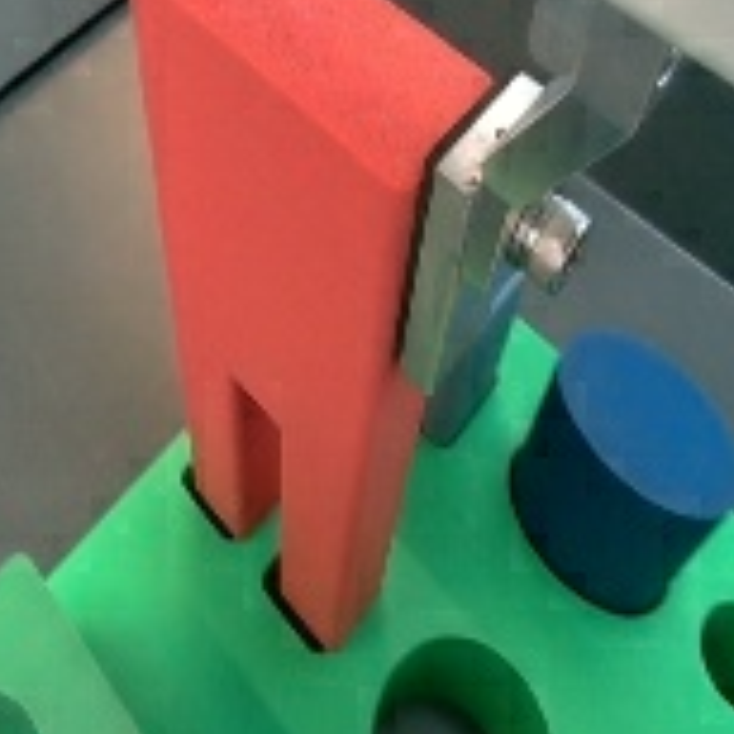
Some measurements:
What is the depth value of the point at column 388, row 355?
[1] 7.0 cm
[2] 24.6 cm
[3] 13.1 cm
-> [3]
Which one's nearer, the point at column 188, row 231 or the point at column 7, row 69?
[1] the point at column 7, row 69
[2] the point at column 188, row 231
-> [2]
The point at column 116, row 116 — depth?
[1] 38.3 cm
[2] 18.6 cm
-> [1]
